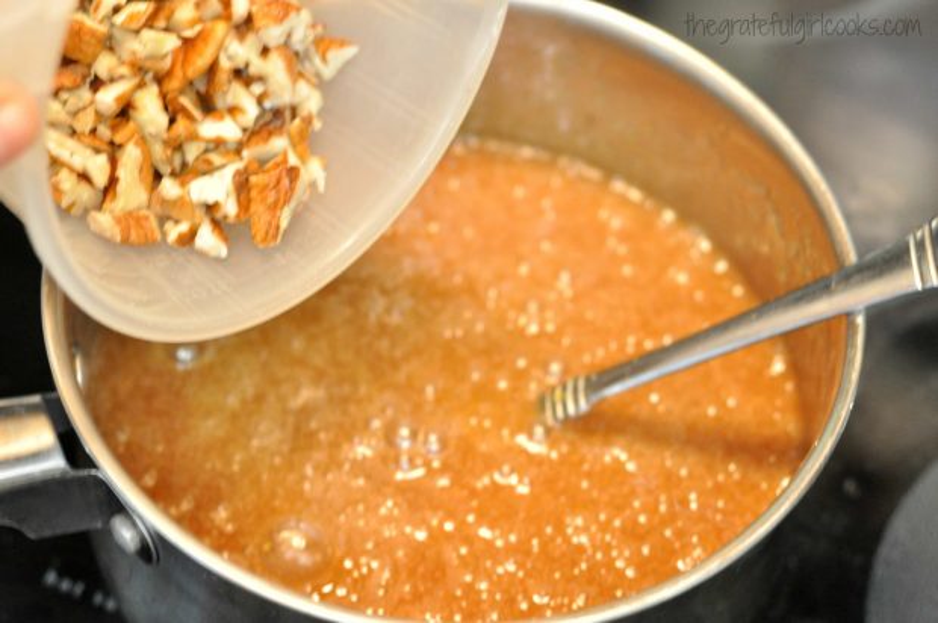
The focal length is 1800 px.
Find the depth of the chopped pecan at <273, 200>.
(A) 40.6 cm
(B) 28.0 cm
B
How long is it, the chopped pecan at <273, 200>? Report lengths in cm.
1.5 cm
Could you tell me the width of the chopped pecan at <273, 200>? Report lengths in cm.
0.8 cm
